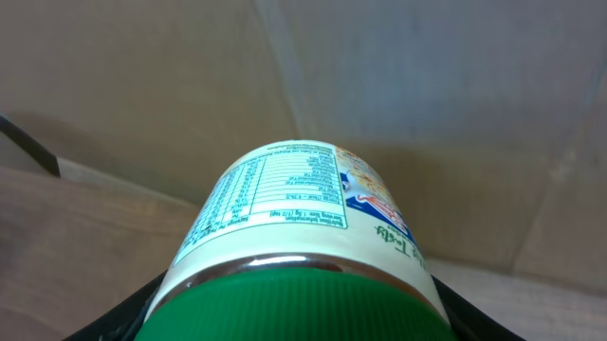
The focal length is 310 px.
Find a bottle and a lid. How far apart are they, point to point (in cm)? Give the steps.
Bottle: at (298, 268), depth ~ 5.5 cm
Lid: at (294, 303), depth ~ 4.8 cm
Difference in the image plane ~ 0.3 cm
Depth difference = 5.5 - 4.8 = 0.7 cm
Straight-line distance = sqrt(difference in the image plane**2 + depth difference**2) = sqrt(0.3**2 + 0.7**2) = 0.8 cm
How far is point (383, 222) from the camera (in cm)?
7.5
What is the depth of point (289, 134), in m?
0.22
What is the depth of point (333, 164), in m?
0.09
